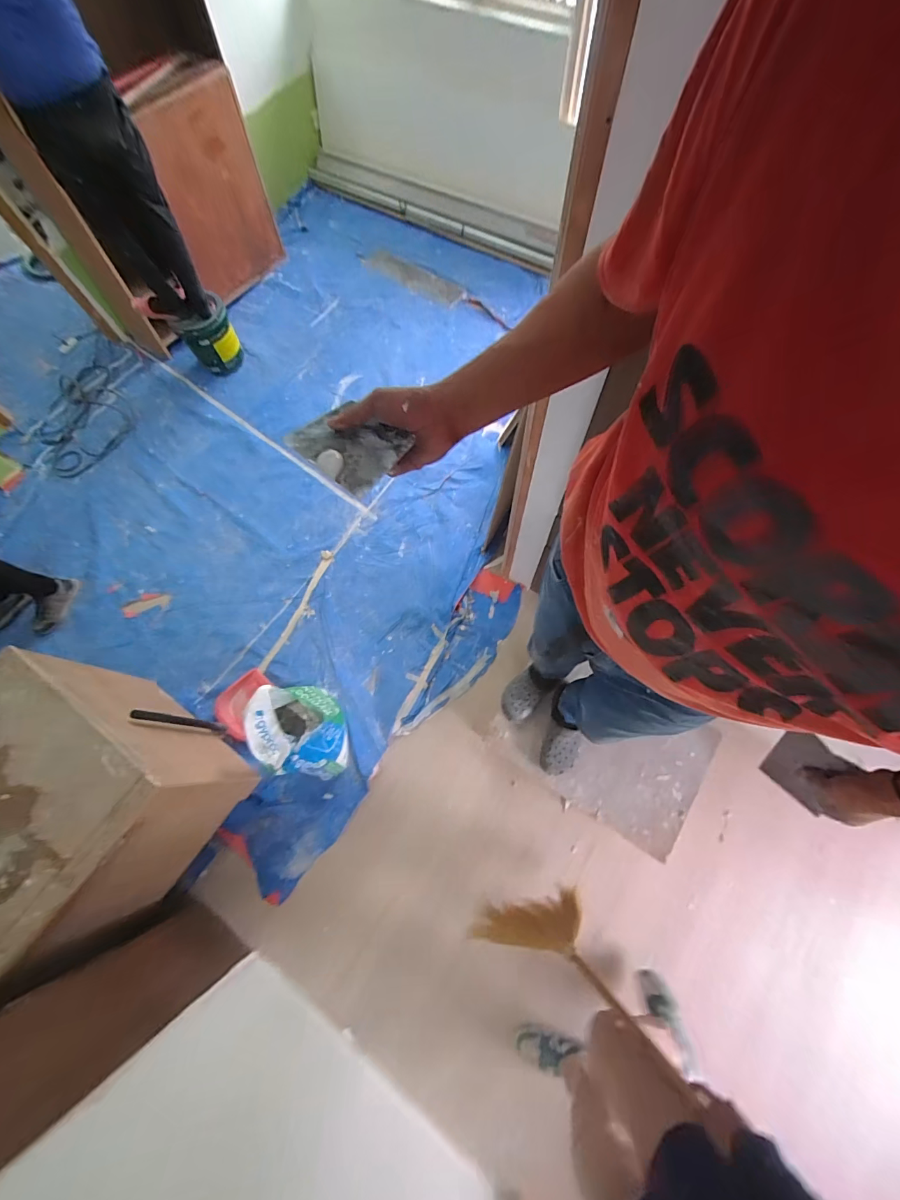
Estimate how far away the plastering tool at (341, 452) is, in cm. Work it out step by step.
Opposite edges: (318, 417), (389, 474)
True size across the view ≈ 9.7 cm
Size in the image = sqrt((389 - 318)^2 + (474 - 417)^2) = 91 px
Focal length ≈ 440 px
Depth = focal length * true size / size in the image = 440 * 9.7 / 91 = 46.9 cm
